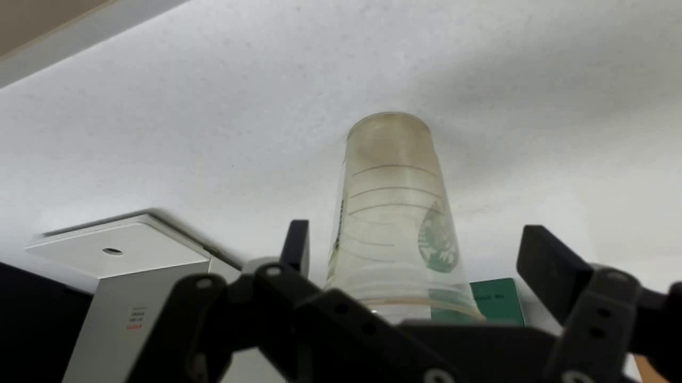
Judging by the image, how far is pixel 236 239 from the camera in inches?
17.83

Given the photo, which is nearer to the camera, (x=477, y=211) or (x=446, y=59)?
(x=446, y=59)

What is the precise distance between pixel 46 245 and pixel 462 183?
43.9cm

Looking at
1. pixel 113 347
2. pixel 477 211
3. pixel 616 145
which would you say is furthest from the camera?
pixel 113 347

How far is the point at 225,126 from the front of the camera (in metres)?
0.29

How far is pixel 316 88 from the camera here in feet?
0.84

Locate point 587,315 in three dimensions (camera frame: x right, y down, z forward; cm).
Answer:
(5.5, 2.8, 8.8)

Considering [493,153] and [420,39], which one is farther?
[493,153]

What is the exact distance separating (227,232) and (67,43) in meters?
0.24

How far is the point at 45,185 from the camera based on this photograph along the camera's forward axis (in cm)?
36.1

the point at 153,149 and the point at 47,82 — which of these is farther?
the point at 153,149

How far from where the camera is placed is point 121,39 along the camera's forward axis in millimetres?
227

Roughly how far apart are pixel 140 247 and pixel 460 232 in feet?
1.14

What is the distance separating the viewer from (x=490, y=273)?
529mm

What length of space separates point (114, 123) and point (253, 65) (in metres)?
0.12

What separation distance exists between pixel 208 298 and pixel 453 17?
0.624 feet

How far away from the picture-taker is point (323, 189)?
0.36m

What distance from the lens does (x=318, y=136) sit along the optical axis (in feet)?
0.97

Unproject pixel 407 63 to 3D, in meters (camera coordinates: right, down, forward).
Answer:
(0.040, -0.080, 0.238)

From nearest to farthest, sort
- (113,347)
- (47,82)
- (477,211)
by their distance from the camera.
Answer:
(47,82), (477,211), (113,347)

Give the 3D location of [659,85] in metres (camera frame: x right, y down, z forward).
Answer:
(0.203, -0.070, 0.251)

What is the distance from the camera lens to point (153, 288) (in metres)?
0.46

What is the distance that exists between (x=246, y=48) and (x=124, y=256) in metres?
0.33
